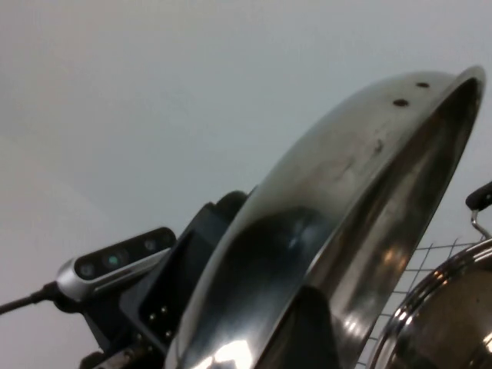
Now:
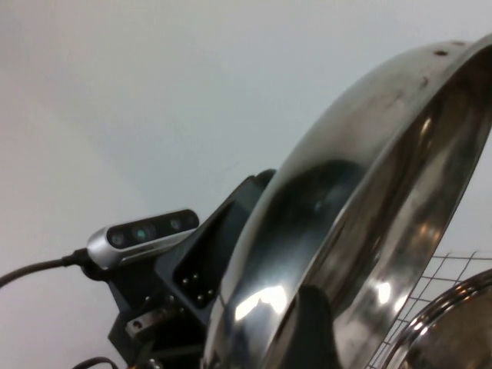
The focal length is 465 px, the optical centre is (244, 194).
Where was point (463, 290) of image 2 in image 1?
[440, 275]
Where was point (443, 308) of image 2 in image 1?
[424, 296]
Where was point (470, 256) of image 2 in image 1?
[452, 243]
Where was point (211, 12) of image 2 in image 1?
[169, 38]
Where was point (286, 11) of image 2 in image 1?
[240, 28]
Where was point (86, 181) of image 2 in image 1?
[69, 218]
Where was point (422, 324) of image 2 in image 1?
[406, 313]
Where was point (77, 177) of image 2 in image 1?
[60, 216]
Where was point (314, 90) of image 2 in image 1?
[278, 101]
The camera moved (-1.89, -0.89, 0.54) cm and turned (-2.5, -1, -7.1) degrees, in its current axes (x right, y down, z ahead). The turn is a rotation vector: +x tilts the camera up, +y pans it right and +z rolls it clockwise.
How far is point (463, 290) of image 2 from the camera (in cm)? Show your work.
Same point in image 1: (440, 275)
Lens distortion: small
Corrected for the turn = (440, 275) rotated by (2.5, 1, 7.1) degrees = (438, 279)
Disparity in x = 438 - 463 = -25 px
Pixels from centre = 438 - 244 = 194 px
Depth = (focal length * move right - pixels from centre * move ahead) / disparity = (465 * (-1.89) - 194 * 0.54) / (-25) = (-878.85 - 104.76) / (-25) = -983.61 / (-25) = 39.3 cm
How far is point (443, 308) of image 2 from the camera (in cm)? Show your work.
Same point in image 1: (424, 296)
Lens distortion: small
Corrected for the turn = (424, 296) rotated by (2.5, 1, 7.1) degrees = (419, 297)
Disparity in x = 419 - 443 = -24 px
Pixels from centre = 419 - 244 = 175 px
Depth = (focal length * move right - pixels from centre * move ahead) / disparity = (465 * (-1.89) - 175 * 0.54) / (-24) = (-878.85 - 94.5) / (-24) = -973.35 / (-24) = 40.6 cm
